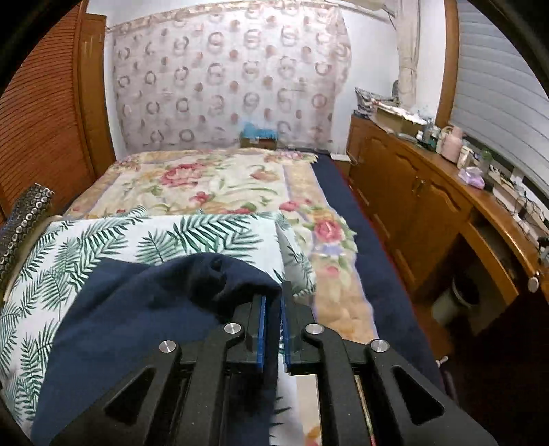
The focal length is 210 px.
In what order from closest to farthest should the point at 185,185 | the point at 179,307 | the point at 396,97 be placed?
1. the point at 179,307
2. the point at 185,185
3. the point at 396,97

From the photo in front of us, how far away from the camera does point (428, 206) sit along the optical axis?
2.890 ft

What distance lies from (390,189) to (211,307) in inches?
53.99

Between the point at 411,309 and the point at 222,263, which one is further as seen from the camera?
the point at 411,309

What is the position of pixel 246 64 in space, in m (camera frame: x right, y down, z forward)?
(-0.237, -1.364, 1.308)

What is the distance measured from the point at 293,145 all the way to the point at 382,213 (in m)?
0.955

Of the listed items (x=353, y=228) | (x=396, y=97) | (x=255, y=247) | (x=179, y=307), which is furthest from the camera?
(x=396, y=97)

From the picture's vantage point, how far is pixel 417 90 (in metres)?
1.134

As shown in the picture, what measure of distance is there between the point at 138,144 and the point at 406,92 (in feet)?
7.951

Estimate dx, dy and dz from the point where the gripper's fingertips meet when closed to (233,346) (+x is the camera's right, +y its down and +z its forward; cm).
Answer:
(-1.8, 0.8, -5.4)

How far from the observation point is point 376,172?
137.3cm

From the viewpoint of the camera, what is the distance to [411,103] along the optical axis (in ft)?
3.946

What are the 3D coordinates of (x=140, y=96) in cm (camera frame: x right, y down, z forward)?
(-122.7, -124.3, 133.0)

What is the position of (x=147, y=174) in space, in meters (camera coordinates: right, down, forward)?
(-0.678, -0.315, 0.945)

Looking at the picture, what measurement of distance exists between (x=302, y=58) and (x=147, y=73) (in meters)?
1.327

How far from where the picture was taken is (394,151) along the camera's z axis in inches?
44.69

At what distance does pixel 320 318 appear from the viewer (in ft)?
1.470

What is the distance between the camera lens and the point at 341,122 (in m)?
1.684

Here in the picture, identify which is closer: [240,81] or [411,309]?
[411,309]

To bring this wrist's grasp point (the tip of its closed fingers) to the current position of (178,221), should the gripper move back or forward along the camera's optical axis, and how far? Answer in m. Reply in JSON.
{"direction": "forward", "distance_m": 0.157}

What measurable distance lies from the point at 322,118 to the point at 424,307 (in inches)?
64.09

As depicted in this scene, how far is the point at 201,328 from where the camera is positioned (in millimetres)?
124

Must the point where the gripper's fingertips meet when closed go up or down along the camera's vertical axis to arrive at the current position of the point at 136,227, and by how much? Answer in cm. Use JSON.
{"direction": "up", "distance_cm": 4.7}

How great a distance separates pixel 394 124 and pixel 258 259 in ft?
4.524

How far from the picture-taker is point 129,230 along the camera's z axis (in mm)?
263

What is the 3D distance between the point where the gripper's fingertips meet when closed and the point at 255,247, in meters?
0.147

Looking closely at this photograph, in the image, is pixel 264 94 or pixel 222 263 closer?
pixel 222 263
